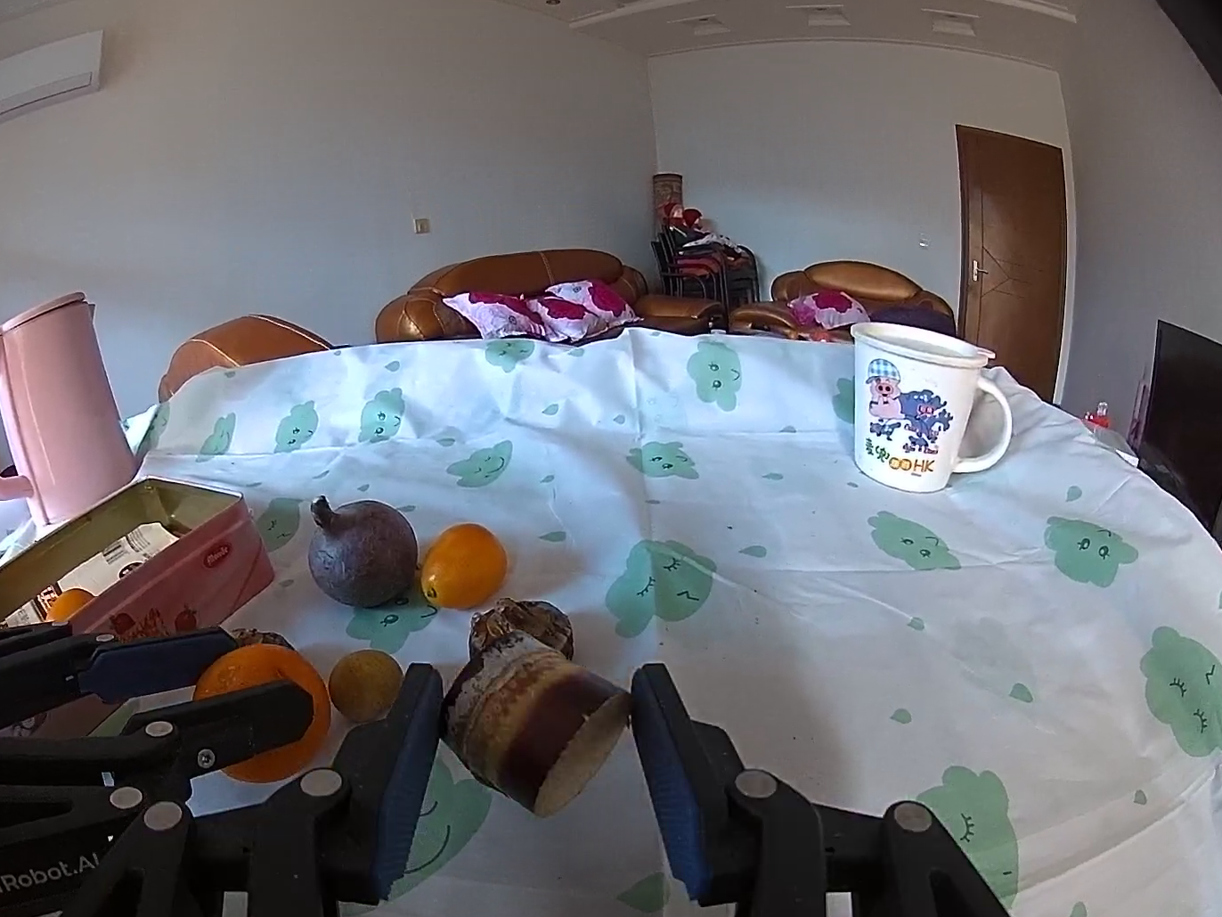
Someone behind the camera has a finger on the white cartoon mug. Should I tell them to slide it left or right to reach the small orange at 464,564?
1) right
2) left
2
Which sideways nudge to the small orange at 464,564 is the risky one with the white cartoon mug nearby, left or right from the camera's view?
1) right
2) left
1
